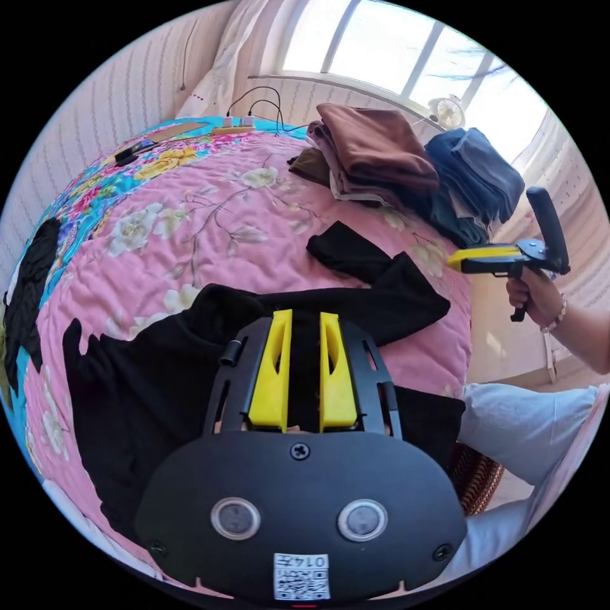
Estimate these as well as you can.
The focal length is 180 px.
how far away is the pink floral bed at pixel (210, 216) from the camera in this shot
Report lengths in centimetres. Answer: It's 30.7 centimetres away.
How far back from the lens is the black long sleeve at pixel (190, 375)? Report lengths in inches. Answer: The depth is 7.4 inches.
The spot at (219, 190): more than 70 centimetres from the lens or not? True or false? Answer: False.
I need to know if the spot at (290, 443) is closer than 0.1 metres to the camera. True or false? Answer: True.
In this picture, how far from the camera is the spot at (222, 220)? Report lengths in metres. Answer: I'd say 0.311 metres.
